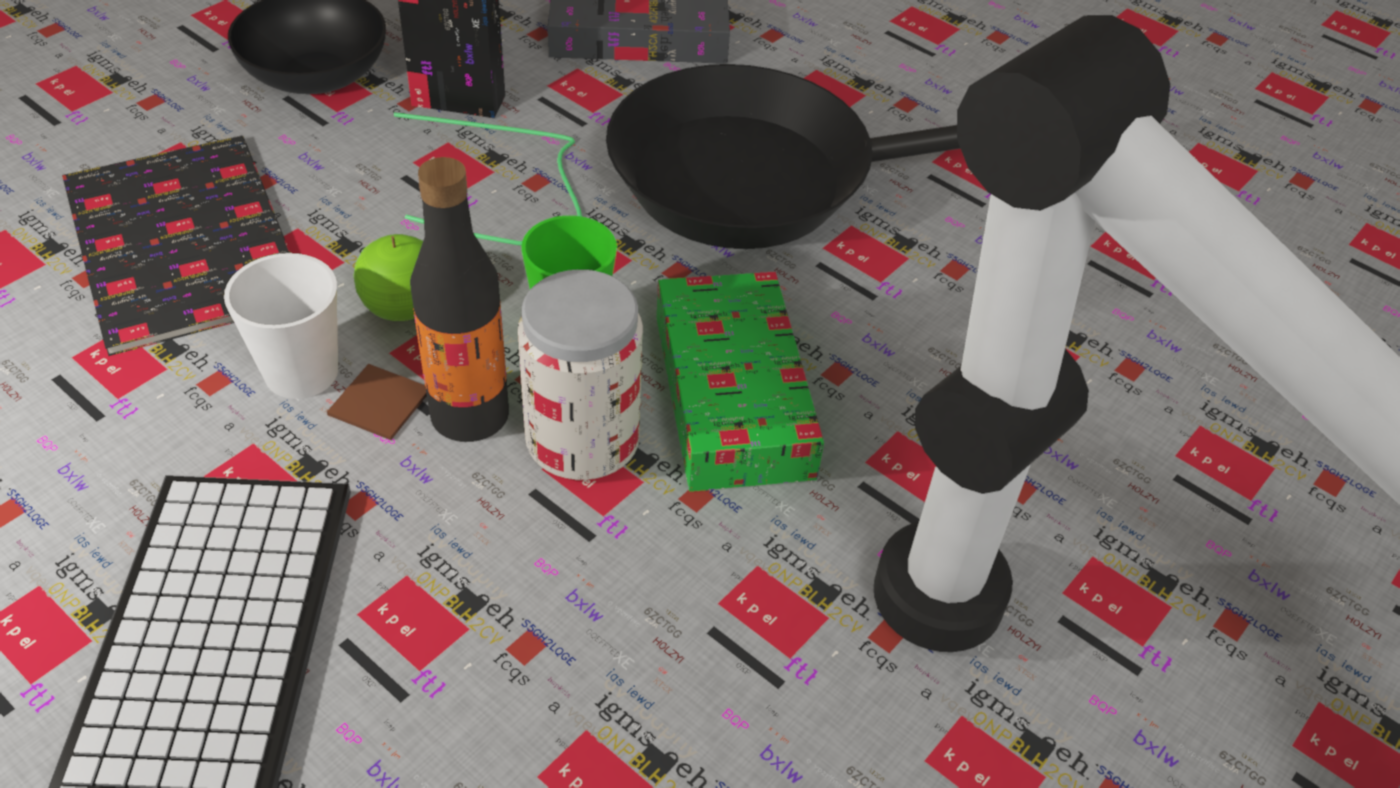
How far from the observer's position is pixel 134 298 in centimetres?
105.0

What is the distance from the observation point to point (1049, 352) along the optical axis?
70.0cm

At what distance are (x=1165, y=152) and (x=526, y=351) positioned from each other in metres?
0.439

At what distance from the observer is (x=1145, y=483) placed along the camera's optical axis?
989 millimetres

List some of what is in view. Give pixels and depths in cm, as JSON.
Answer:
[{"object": "bowl", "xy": [307, 42], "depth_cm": 130.7}, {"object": "pan", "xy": [747, 153], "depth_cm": 122.9}]

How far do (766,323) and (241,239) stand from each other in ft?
1.487

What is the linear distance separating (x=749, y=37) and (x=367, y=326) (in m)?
0.549

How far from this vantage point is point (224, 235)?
43.53 inches

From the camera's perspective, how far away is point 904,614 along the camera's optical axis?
0.864 meters

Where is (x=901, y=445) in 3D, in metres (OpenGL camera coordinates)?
(0.154, -0.039, -1.001)

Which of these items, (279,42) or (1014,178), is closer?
(1014,178)

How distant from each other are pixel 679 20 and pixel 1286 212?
612 millimetres

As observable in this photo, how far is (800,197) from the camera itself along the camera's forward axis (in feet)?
3.902

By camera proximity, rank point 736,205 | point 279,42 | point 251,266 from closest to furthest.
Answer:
point 251,266 < point 736,205 < point 279,42

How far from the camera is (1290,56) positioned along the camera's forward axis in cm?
140.0

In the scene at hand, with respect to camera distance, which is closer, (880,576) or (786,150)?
(880,576)

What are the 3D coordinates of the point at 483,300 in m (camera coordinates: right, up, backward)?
(-0.147, 0.063, -0.886)

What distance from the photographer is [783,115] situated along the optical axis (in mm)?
1258
